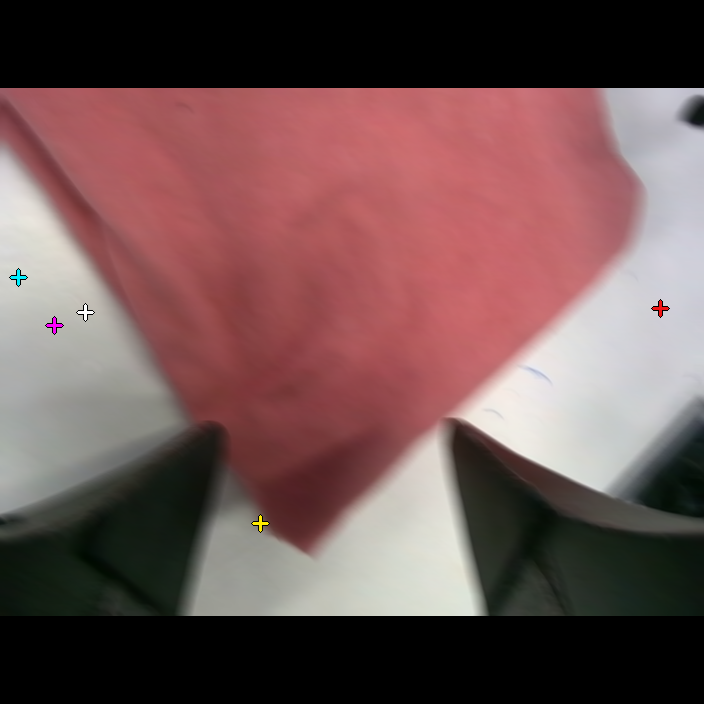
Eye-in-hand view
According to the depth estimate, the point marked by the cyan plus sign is 12.6 centimeters from the camera.
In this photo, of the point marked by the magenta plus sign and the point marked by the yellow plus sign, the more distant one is the point marked by the yellow plus sign.
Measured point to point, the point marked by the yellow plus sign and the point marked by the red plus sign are 37.2 centimeters apart.
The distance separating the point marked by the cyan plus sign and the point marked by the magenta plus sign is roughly 1.6 centimeters.
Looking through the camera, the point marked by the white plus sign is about 13.6 centimeters away.
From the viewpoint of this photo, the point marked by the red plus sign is 36.6 centimeters away.
